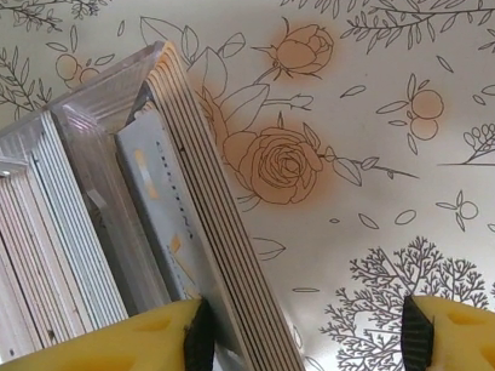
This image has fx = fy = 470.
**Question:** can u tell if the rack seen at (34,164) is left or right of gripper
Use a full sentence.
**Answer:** From the hand's current position, the rack seen at (34,164) is to the left.

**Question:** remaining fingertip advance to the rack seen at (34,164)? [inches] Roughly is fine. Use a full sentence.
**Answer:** The fingertips would come level with the rack seen at (34,164) after a forward move of 1 inch.

